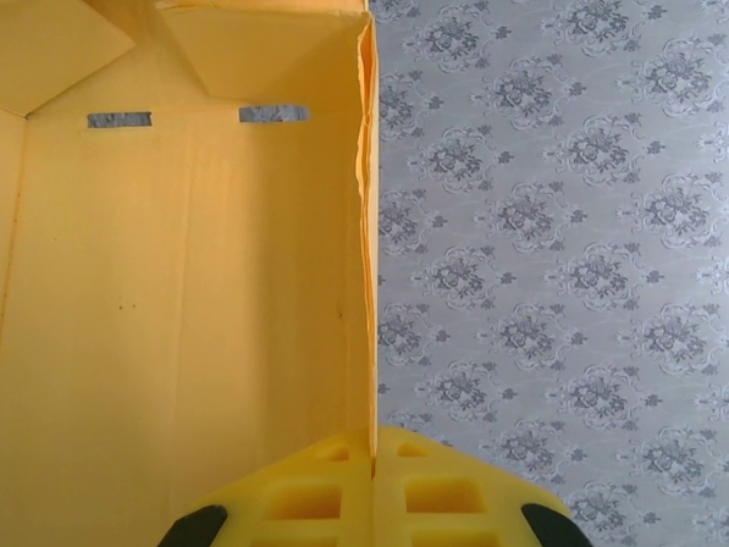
### Could you estimate how far the spot at (605, 518) is from the camera? A rough figure will do. Don't use digits.
Forty-seven centimetres.

### Tell me how far into the scene the paper box at (182, 282) sits, measured from the camera. A rough figure will do. Don't use digits.
Fourteen centimetres.

### Is it the spot at (437, 398) or the spot at (167, 412) that's farther from the camera?
The spot at (437, 398).

